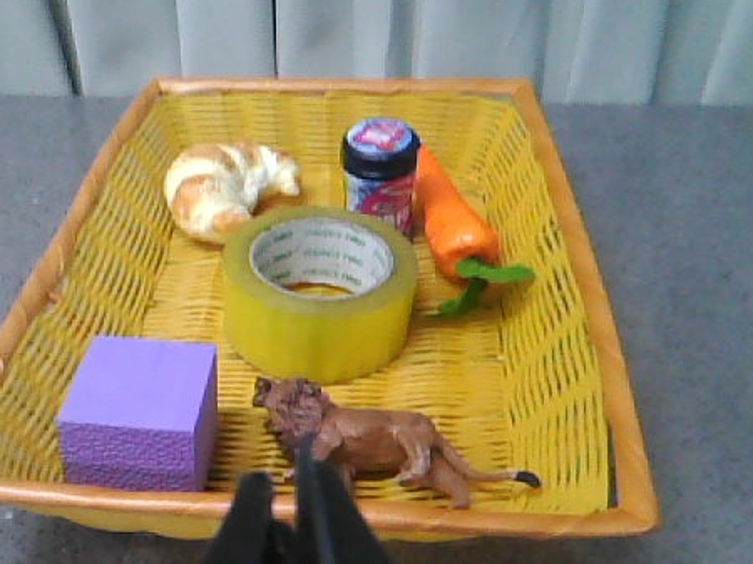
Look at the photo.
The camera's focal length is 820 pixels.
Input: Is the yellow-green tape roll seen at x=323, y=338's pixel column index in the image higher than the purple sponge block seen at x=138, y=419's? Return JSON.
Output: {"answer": "yes"}
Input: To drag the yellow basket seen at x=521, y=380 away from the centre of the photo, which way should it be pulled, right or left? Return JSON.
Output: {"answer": "right"}
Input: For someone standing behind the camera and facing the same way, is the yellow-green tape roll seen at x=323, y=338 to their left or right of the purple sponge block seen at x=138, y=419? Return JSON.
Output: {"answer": "right"}
